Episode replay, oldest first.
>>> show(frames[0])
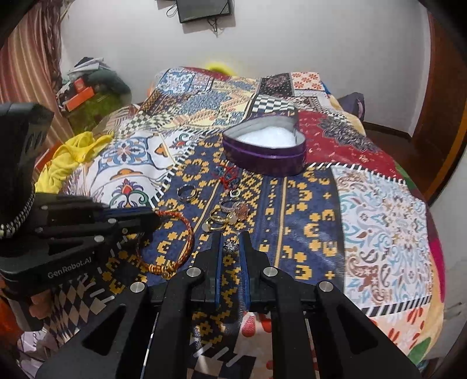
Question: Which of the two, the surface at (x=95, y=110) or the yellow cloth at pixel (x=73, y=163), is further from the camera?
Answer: the surface at (x=95, y=110)

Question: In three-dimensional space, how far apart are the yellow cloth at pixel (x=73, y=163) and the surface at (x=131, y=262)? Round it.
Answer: approximately 24 inches

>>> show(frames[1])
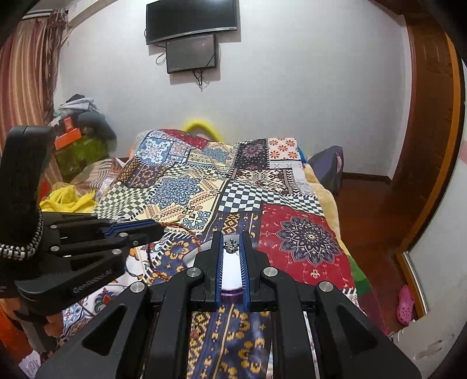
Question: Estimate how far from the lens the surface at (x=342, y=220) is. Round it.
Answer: approximately 45 inches

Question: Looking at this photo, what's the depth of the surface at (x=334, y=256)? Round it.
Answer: approximately 9 inches

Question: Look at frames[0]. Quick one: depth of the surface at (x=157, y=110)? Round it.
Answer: approximately 21 inches

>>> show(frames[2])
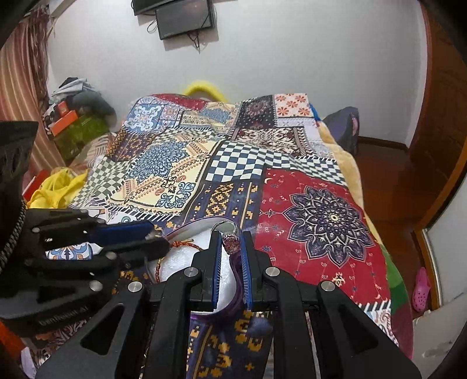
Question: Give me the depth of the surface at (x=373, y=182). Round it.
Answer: approximately 40 inches

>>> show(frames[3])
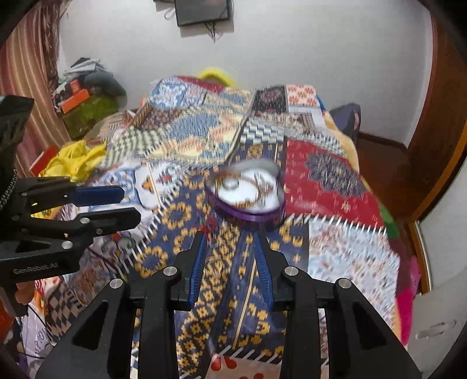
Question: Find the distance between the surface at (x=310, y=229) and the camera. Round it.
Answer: approximately 7 inches

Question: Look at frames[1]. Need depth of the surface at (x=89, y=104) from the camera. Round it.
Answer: approximately 47 inches

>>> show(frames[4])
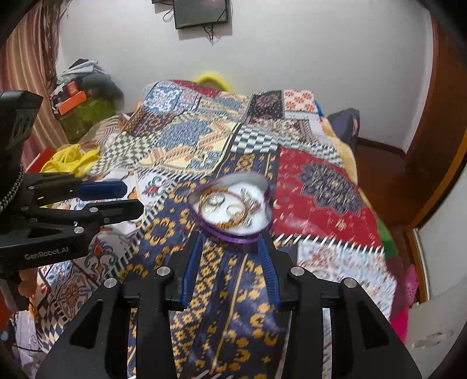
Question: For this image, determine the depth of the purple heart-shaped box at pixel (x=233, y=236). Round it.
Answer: approximately 6 inches

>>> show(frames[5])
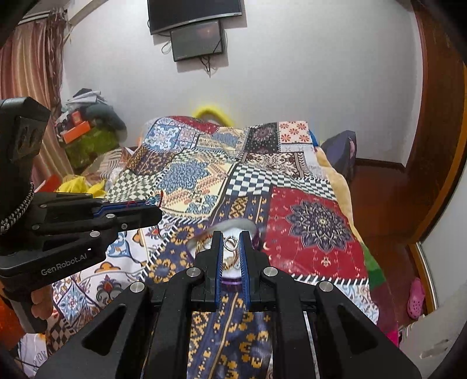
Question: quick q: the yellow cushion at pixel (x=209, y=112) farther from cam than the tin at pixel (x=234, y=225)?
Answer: yes

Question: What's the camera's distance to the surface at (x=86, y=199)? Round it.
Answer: approximately 5 inches

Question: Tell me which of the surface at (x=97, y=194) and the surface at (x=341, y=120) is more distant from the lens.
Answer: the surface at (x=341, y=120)

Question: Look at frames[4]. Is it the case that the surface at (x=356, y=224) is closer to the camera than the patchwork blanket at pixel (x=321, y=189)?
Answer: yes

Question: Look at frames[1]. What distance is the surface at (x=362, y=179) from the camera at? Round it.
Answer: approximately 61 inches

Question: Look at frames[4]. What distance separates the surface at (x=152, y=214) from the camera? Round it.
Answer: approximately 9 inches

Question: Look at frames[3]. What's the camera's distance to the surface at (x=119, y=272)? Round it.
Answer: approximately 6 inches

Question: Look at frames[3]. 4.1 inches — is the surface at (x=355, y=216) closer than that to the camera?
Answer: no

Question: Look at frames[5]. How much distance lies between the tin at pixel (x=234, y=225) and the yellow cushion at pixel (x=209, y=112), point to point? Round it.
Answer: approximately 52 inches

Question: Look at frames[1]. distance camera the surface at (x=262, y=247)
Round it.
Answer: approximately 11 inches

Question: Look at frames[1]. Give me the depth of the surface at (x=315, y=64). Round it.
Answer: approximately 40 inches

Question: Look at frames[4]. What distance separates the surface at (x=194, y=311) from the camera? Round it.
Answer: approximately 5 inches

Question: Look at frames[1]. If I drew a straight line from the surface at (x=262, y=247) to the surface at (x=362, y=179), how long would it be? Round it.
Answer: approximately 75 inches

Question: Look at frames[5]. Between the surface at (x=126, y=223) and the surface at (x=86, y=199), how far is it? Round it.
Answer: approximately 2 inches

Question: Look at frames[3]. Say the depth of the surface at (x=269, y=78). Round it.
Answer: approximately 46 inches

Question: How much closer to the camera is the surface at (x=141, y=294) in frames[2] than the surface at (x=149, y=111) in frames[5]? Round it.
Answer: 54 inches

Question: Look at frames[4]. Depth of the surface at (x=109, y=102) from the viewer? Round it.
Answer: approximately 53 inches

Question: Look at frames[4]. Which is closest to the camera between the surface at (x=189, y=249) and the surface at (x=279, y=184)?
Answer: the surface at (x=189, y=249)

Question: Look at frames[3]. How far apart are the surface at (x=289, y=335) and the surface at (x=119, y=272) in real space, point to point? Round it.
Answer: approximately 7 inches

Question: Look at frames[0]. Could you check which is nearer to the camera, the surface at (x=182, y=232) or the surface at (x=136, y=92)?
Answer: the surface at (x=182, y=232)

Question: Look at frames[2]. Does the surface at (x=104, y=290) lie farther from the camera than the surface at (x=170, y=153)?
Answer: no

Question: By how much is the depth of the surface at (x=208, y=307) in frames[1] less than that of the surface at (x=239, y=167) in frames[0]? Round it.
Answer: 6 inches

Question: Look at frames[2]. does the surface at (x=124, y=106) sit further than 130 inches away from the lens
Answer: no

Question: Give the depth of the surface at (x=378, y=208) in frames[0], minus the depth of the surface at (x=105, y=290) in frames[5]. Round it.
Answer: -2 inches

